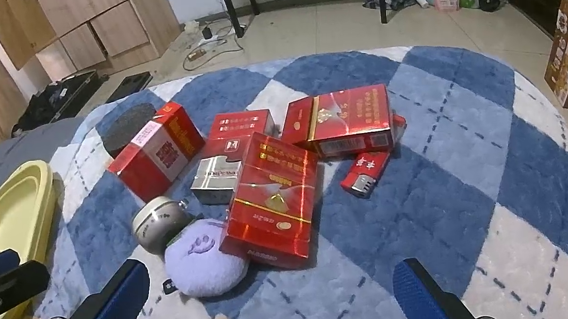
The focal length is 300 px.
Is the breadth of the small red box at pixel (270,215) smaller than 1 in? Reply YES or NO. NO
Say which is nearer to the lens: the small red box at pixel (270,215) or the yellow basin. the small red box
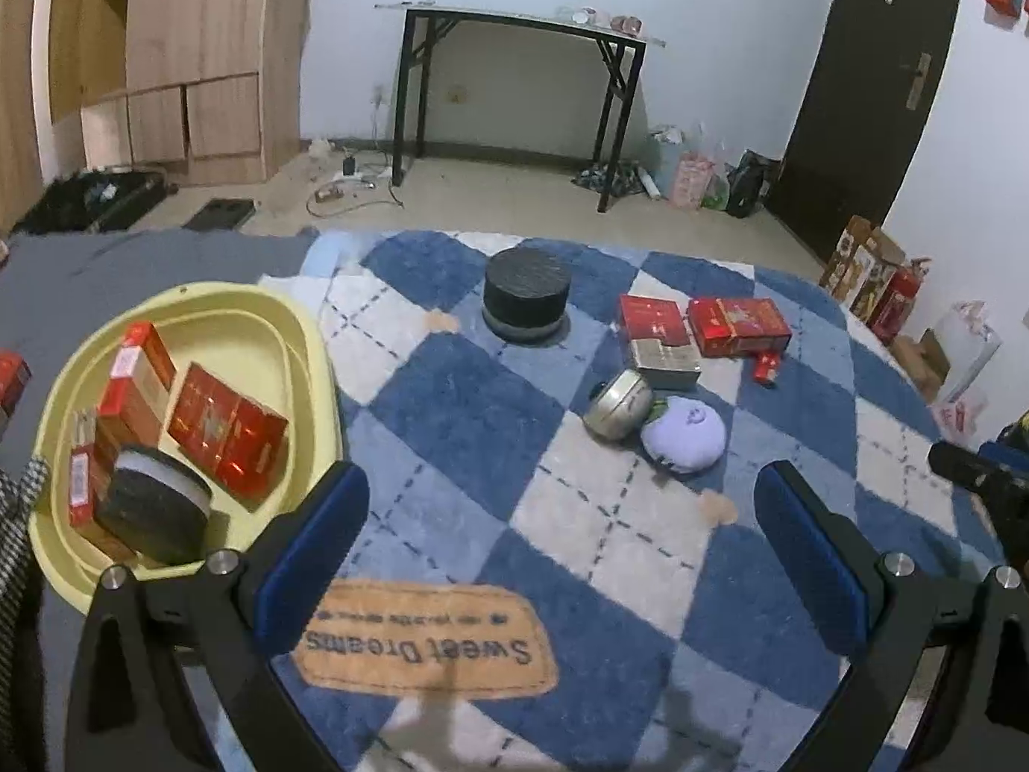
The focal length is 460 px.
Is the breadth of the black sponge at pixel (528,285) smaller than 2 in? Reply YES or NO. NO
